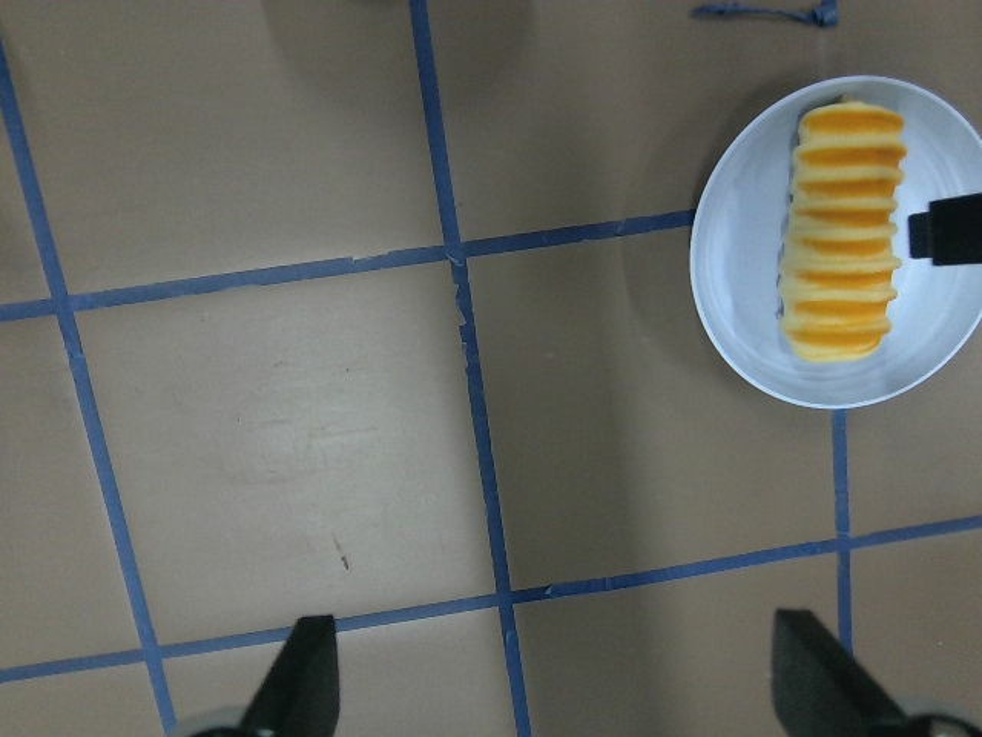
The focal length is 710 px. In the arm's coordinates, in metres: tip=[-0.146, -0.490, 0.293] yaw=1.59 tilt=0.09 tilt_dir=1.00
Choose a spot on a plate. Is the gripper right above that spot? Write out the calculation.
Plate: pixel (741, 214)
Going straight down, the gripper lands at: (481, 384)
Offset right in the picture ≈ 0.165 m
Offset up in the picture ≈ 0.104 m
Picture right, in the arm's axes = (cos(yaw), sin(yaw)) = (cos(1.59), sin(1.59)) = (-0.019, 1.000)
Picture up, in the arm's axes = (-sin(yaw), cos(yaw)) = (-1.000, -0.019)
Move = offset right × picture right + offset up × picture up = 0.165 × (-0.019, 1.000) + 0.104 × (-1.000, -0.019) = (-0.107, 0.163) m
New position = tip + move = (-0.146, -0.490) + (-0.107, 0.163) = (-0.253, -0.327) m
Length of the move = √((-0.107)² + 0.163²) = 0.195 m
Lined up (within 0.02 m)? 0.195 ≥ 0.02, so no
